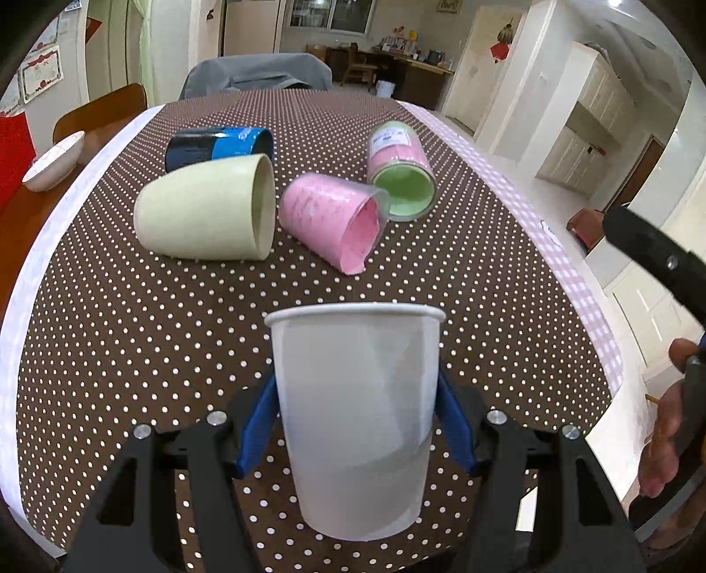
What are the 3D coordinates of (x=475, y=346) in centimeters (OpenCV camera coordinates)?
(9.5, 4.1, 19.7)

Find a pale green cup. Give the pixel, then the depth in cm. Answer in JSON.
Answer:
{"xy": [204, 210], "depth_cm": 14.5}

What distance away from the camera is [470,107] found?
9.515 ft

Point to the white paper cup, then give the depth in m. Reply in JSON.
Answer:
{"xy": [355, 419], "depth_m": 0.082}

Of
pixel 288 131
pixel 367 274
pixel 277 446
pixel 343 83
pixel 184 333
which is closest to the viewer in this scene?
pixel 277 446

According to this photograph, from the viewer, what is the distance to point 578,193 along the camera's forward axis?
3.033m

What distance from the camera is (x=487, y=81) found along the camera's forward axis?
7.942 ft

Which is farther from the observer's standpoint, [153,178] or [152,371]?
[153,178]

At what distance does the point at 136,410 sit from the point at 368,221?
221 mm

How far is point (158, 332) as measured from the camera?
153 mm

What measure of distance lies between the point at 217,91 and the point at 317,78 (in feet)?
1.060

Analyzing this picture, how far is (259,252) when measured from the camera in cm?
17.7

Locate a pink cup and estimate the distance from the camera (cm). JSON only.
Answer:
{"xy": [331, 220], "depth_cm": 17.4}

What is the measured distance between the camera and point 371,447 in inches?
3.23

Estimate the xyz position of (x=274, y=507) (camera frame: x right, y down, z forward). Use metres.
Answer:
(-0.044, 0.115, 0.109)

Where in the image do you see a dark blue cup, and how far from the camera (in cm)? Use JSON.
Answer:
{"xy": [218, 146], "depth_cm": 20.3}

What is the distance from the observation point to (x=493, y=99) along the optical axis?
2246 mm

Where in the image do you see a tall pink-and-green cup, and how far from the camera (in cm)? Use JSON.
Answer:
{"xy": [399, 173], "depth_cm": 22.6}

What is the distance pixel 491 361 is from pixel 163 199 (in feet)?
0.893

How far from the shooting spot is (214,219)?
0.485ft

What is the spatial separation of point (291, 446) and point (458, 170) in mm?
423

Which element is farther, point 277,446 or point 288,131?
point 288,131

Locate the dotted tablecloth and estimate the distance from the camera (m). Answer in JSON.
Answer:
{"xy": [132, 330], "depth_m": 0.148}
